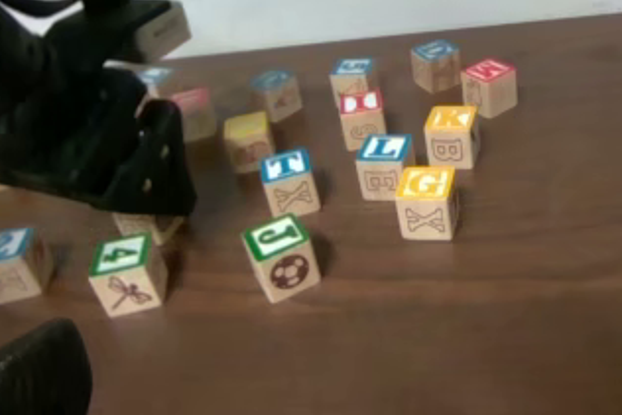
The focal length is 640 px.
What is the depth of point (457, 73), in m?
0.51
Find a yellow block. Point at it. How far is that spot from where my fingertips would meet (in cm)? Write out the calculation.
Where the fingertips would meet: pixel (396, 373), depth ≈ 9.5 cm
Yellow block: pixel (428, 179), depth ≈ 35.6 cm
Ahead = object depth − fingertip depth = 35.6 − 9.5 = 26.1 cm
Right of the fingertips ≈ 1.7 cm
Down from the fingertips ≈ -1.2 cm
Straight-line distance = √(ahead² + right² + down²) = √(26.1² + 1.7² + (-1.2)²) = 26.2 cm
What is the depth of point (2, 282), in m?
0.36
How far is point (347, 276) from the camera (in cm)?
34.5
